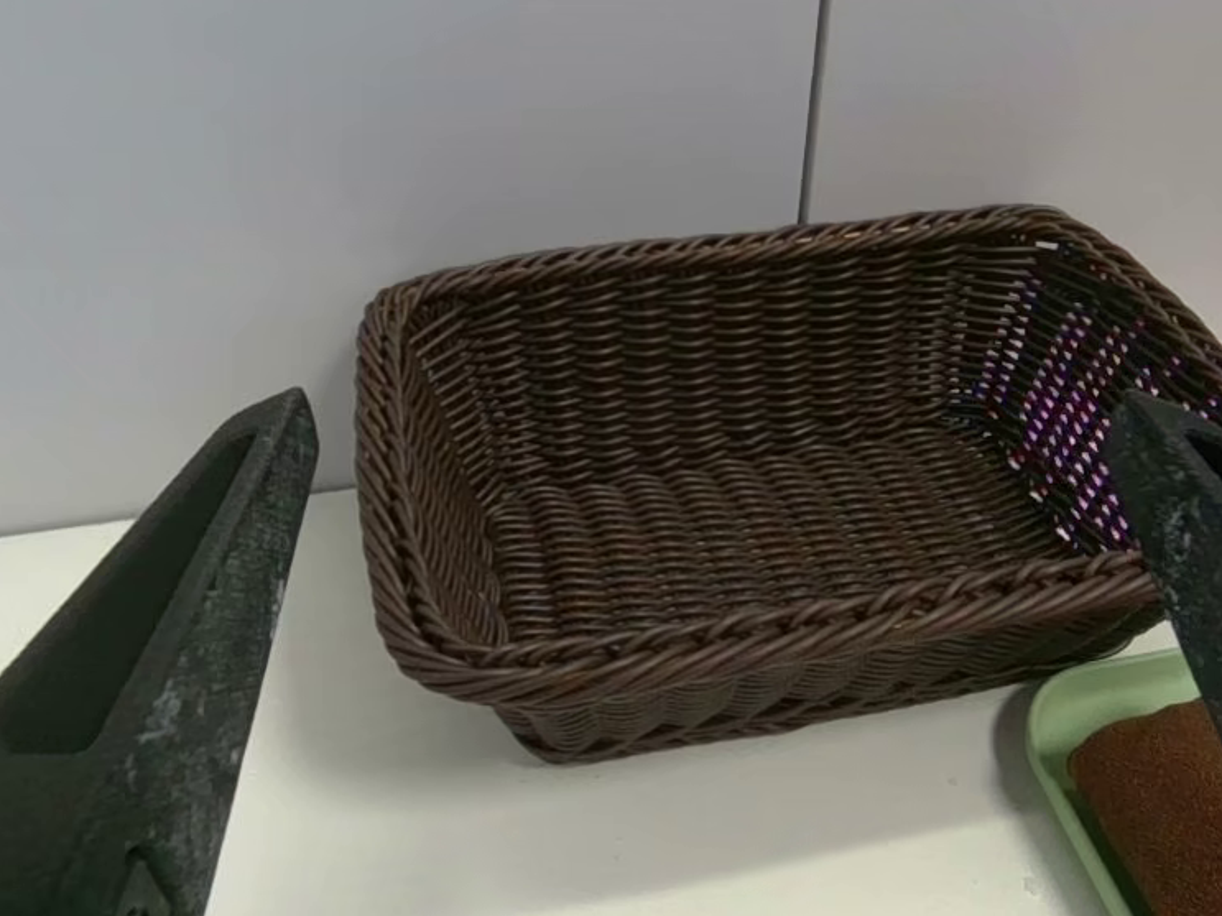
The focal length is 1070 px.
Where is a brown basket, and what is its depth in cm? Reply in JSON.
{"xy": [745, 520], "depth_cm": 44.3}
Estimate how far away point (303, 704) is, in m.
0.394
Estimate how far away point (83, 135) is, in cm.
36.0
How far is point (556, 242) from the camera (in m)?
0.419
